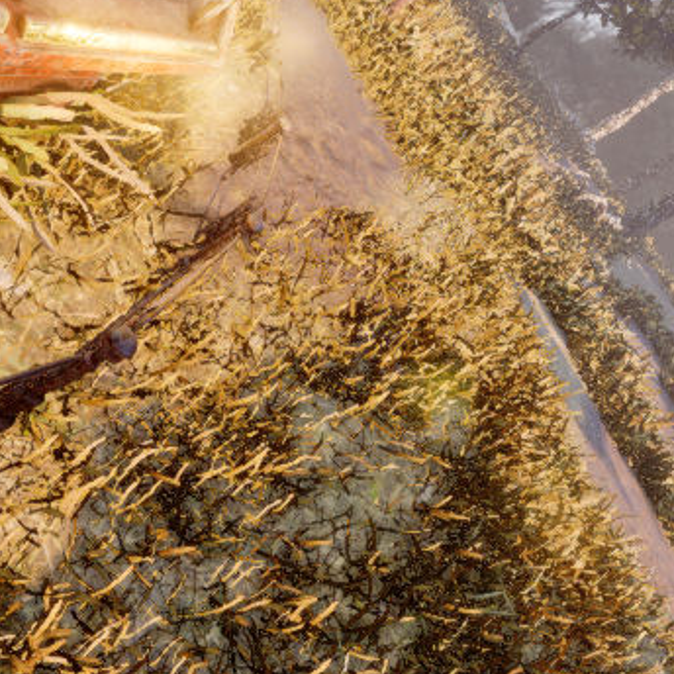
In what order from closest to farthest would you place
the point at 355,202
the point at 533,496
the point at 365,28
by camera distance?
the point at 533,496 < the point at 355,202 < the point at 365,28

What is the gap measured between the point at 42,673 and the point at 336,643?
1836 mm

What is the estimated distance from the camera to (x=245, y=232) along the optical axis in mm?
4742

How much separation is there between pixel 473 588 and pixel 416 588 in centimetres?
92

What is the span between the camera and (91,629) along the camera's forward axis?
11.3ft

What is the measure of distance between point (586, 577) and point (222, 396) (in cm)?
417

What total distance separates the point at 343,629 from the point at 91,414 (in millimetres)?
2206

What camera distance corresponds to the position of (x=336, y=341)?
6.01 m

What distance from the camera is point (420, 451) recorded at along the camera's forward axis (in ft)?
20.4

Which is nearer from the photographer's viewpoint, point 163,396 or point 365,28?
point 163,396

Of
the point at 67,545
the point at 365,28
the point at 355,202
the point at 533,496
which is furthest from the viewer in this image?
the point at 365,28

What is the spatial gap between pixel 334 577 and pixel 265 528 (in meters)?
0.67

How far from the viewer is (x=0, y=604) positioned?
3.11 meters

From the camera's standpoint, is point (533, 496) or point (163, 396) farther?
point (533, 496)

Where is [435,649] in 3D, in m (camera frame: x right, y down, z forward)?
(0.71, 2.30, 5.29)

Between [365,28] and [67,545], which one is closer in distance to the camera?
[67,545]

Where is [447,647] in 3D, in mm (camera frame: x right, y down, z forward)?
(811, 2321, 5380)

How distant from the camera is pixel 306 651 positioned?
4462mm

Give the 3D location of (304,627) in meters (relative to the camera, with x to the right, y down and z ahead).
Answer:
(-0.24, 1.82, 4.40)

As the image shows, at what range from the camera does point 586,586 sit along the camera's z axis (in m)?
6.60

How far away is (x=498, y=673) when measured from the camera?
5.44 meters

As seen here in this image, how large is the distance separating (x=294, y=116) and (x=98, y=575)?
5642mm

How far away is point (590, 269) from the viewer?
2457cm
